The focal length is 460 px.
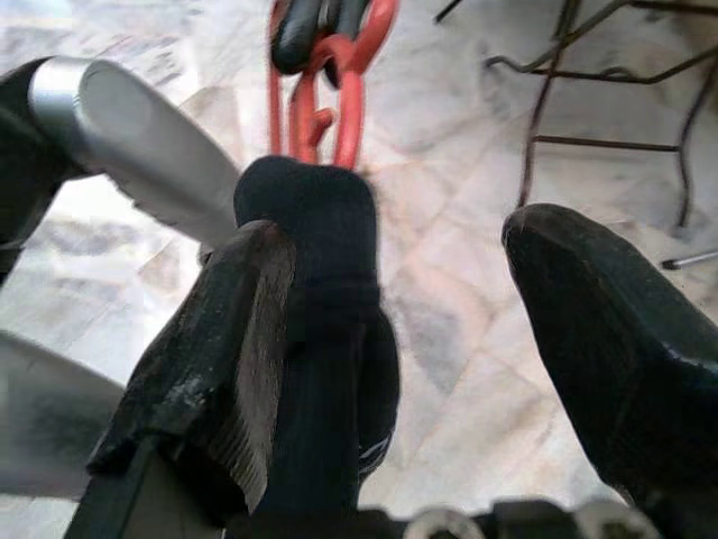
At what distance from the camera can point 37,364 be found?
298 mm

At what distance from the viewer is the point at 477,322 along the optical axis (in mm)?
996

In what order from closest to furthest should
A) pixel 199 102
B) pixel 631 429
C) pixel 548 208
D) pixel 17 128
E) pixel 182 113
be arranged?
pixel 631 429
pixel 548 208
pixel 17 128
pixel 182 113
pixel 199 102

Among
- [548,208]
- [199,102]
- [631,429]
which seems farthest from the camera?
[199,102]

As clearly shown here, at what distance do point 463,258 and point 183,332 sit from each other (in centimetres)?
105.9

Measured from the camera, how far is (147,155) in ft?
1.165

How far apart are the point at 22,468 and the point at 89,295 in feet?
2.336

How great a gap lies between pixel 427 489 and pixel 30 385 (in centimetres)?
70.4

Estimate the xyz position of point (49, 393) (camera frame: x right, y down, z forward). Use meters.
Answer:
(-0.206, 0.085, 0.297)

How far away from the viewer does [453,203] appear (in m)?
1.182

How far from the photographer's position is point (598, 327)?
66 mm

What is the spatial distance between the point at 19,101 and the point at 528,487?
0.907 m

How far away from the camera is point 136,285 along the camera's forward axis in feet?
3.053

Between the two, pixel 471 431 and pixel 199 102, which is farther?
pixel 199 102

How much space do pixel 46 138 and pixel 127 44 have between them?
1092 millimetres

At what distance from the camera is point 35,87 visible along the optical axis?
0.312 m

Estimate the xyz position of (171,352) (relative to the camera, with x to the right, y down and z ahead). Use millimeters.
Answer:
(-26, 12, 61)

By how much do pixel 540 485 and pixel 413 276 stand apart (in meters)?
0.487

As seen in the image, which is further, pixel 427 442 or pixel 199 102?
pixel 199 102

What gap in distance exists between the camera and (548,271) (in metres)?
0.082

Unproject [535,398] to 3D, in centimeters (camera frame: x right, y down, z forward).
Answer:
(35.3, 26.8, 90.7)

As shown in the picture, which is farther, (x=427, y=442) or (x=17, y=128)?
(x=427, y=442)

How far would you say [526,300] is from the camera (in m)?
0.093
